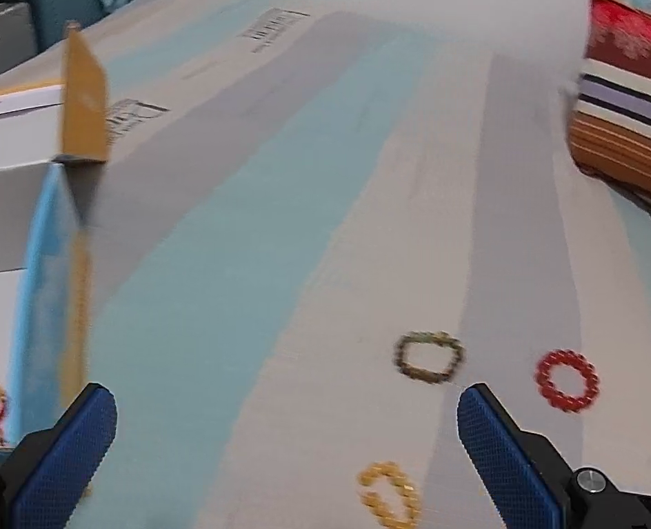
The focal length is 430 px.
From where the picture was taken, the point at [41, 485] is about 0.06 m away.
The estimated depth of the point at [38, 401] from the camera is 0.19 m.
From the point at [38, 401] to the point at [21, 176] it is 0.19 m.
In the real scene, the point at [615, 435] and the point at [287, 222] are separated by 0.41 m, point to point.
